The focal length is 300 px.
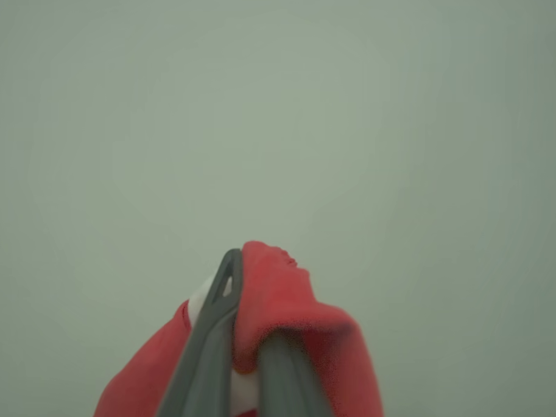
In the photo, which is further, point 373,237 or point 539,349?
point 539,349

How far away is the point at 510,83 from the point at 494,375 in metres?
0.819

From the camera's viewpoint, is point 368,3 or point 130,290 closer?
point 130,290

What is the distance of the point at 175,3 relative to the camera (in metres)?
0.588

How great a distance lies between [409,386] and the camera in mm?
800

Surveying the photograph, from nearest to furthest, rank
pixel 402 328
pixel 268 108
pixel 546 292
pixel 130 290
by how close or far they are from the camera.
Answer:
1. pixel 130 290
2. pixel 268 108
3. pixel 402 328
4. pixel 546 292

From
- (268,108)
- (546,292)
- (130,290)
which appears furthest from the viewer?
(546,292)

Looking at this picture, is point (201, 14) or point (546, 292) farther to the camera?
point (546, 292)

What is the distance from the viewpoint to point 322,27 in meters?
0.686

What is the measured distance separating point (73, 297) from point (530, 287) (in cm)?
120.8

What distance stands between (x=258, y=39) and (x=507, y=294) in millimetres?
953

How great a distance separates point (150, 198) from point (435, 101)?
686mm

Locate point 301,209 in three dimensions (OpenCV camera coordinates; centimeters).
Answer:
(4.8, 0.3, 68.3)

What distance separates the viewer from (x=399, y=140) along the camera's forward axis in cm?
73.9

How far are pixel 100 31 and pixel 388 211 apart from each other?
27.97 inches

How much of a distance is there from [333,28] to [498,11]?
451mm

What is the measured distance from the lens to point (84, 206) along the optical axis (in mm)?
533

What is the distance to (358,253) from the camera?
0.727 m

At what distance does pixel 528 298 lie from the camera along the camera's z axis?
944 millimetres

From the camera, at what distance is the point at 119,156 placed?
55.6 cm

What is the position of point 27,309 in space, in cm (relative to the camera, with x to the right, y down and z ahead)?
(-47.1, 18.9, 49.5)

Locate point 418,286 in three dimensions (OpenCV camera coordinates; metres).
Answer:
(0.348, 0.197, 0.788)

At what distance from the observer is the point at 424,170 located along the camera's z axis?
769 millimetres
